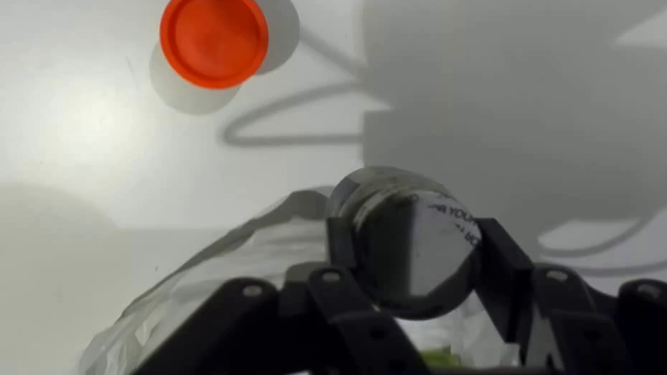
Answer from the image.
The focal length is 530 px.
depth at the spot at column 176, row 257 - 32cm.
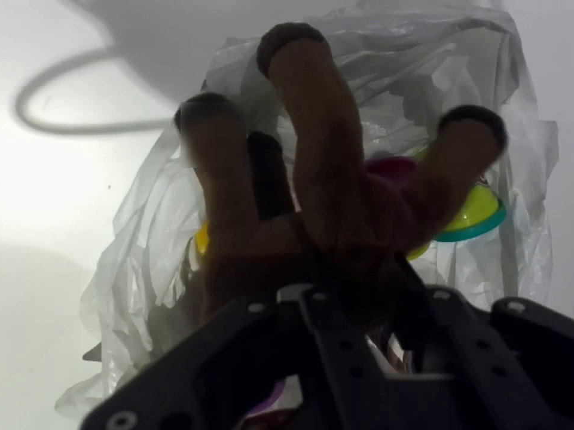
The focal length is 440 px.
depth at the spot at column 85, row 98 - 24cm.
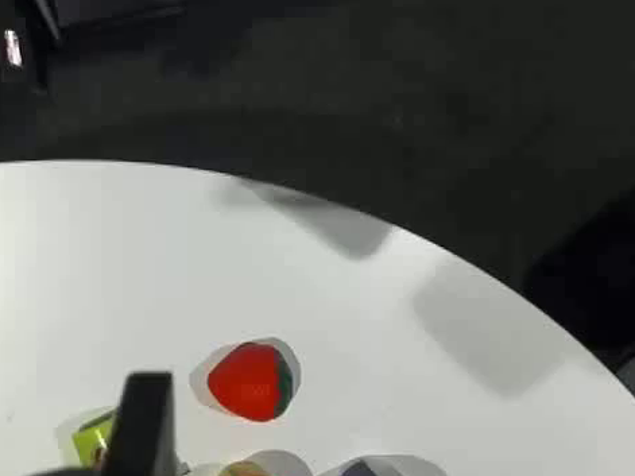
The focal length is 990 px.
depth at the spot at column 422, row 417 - 63cm.
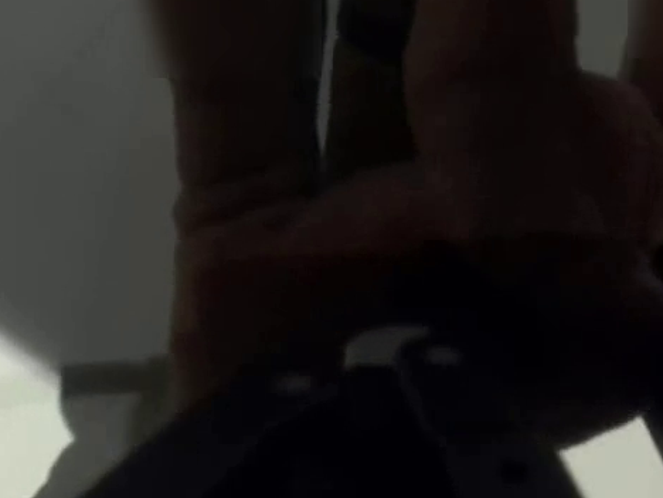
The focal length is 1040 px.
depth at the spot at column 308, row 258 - 15cm.
